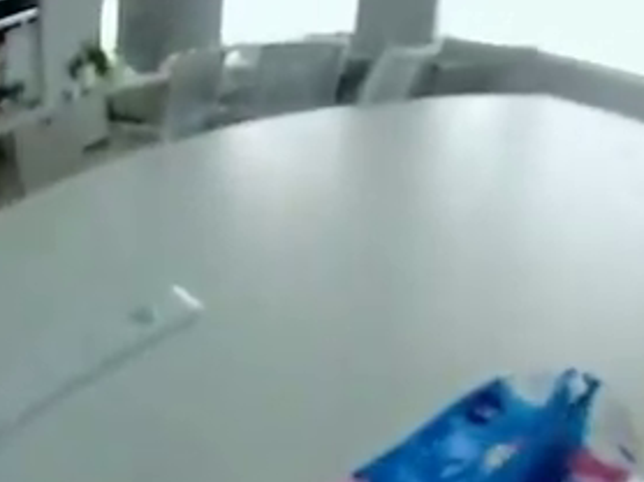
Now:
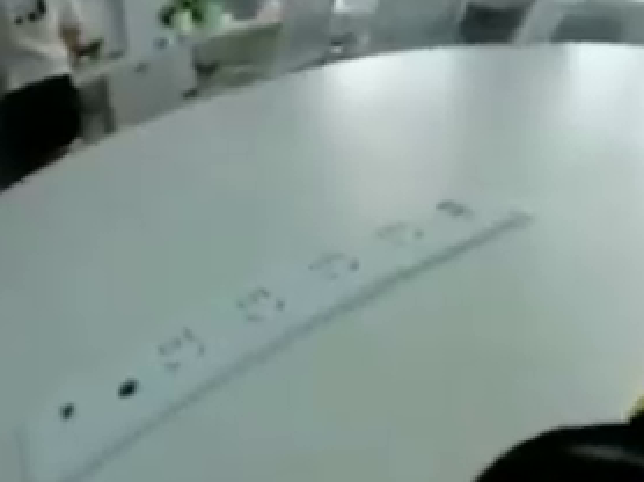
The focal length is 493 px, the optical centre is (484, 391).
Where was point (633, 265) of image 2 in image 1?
[252, 357]
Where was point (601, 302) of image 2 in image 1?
[198, 398]
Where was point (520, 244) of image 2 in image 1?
[171, 346]
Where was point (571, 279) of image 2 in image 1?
[189, 377]
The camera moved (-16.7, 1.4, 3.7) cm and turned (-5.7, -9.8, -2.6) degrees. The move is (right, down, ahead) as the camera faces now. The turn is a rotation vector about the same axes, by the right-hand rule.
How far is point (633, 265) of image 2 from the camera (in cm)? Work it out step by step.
Same point in image 1: (252, 357)
Lens distortion: too large to triangulate
Depth ≈ 24.7 cm
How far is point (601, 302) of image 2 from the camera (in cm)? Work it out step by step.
Same point in image 1: (198, 398)
Lens distortion: too large to triangulate
Depth ≈ 22.2 cm
